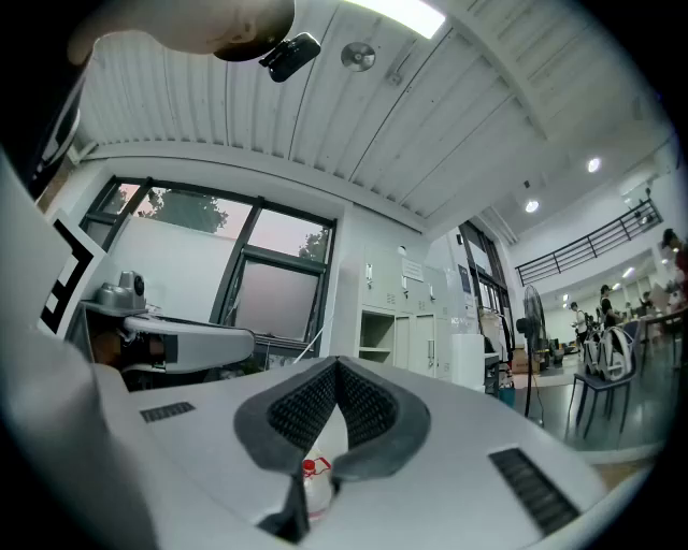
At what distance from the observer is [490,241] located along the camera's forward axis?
430.8cm

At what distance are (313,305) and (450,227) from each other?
1.958 meters

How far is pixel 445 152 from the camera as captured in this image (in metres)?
1.205

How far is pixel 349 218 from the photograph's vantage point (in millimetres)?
1695

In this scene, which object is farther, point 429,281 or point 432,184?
point 432,184

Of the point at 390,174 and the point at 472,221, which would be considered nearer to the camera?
the point at 390,174

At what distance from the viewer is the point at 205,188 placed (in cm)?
145.1

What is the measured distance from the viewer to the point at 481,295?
2.743 meters

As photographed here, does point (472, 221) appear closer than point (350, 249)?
No

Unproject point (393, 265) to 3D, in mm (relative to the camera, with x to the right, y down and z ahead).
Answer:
(370, -77, 1112)

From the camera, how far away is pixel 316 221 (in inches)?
74.80

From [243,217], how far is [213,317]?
3.564ft

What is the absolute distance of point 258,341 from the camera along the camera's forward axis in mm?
1234

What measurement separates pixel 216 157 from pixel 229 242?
0.966 meters

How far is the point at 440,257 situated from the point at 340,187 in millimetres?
1697

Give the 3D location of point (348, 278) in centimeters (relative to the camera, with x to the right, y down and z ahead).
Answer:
(5.1, 1.4, 113.2)

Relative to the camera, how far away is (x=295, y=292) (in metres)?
1.607
